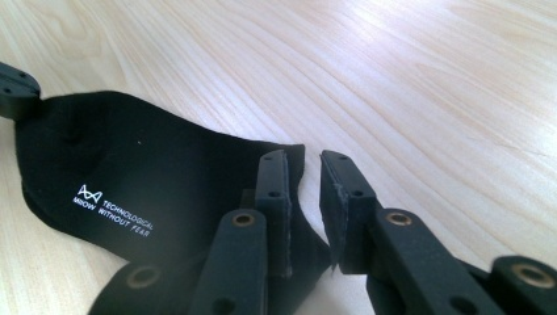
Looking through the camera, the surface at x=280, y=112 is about 7 inches away.
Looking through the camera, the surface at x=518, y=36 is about 8 inches away.
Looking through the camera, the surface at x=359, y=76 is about 8 inches away.
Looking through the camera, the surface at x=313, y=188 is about 6 inches away.
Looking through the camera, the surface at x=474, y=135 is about 6 inches away.
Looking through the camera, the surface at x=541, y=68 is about 7 inches away.
